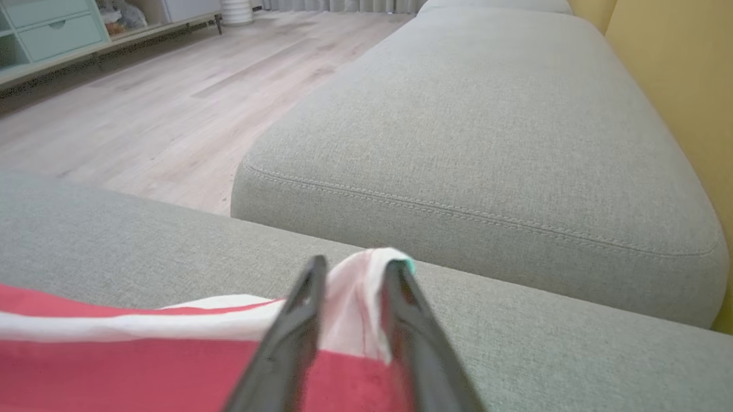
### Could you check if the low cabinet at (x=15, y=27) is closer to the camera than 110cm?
no

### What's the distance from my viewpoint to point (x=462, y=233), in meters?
0.345m

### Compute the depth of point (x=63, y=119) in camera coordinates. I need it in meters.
1.432m

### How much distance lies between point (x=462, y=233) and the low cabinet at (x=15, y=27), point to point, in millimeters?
2211mm

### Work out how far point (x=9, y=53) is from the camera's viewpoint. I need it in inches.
60.7in

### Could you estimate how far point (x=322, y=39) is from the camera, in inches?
94.7in

